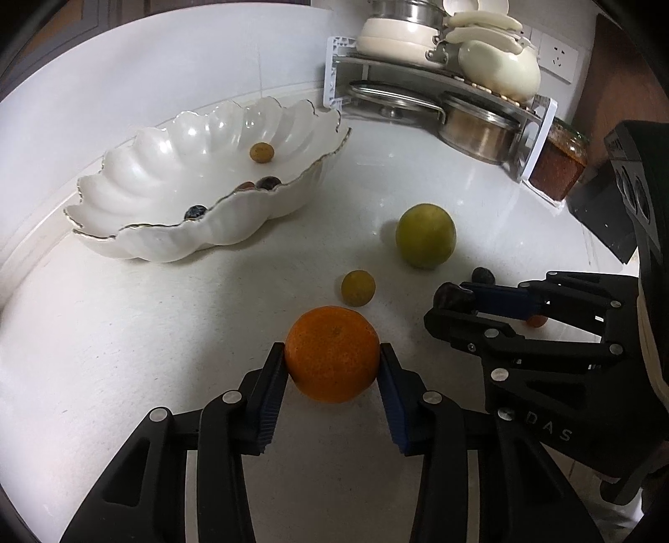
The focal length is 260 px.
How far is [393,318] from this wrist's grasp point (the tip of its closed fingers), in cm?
5.5

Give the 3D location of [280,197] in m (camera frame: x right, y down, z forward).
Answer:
(-0.032, -0.054, 0.154)

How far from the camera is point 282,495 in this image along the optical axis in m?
0.096

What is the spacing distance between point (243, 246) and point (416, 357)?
153mm

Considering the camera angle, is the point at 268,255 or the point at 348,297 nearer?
the point at 348,297

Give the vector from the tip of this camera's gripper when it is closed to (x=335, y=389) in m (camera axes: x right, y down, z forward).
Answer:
(0.002, 0.008, -0.032)

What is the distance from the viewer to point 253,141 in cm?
28.4

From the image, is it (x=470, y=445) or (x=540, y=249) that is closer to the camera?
(x=470, y=445)

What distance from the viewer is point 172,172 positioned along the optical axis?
0.256 metres

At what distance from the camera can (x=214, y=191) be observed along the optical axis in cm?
23.6

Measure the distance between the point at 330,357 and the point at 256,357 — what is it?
65mm

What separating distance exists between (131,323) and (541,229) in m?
0.456

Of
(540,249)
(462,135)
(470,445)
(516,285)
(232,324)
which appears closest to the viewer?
(470,445)

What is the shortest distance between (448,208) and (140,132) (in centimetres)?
39.5

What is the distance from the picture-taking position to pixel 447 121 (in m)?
0.354

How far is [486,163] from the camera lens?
14.21 inches

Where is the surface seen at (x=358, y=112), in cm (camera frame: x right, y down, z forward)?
(5.8, -36.1, 45.6)

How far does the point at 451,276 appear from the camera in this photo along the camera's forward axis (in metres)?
0.190

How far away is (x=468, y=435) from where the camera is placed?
0.061 metres

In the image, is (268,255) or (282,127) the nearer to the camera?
(268,255)

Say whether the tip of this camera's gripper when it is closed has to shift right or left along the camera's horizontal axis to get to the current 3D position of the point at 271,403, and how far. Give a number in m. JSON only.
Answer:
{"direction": "left", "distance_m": 0.021}

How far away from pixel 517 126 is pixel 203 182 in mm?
493

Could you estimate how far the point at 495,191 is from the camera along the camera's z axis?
294 millimetres

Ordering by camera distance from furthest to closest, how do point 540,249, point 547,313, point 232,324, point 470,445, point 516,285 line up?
point 540,249, point 516,285, point 232,324, point 547,313, point 470,445

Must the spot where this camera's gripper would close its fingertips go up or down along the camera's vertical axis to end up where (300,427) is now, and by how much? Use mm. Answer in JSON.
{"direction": "down", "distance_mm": 42}

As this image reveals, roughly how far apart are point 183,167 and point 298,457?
1.089 feet

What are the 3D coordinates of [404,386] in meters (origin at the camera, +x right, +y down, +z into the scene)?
(0.026, 0.037, 0.084)
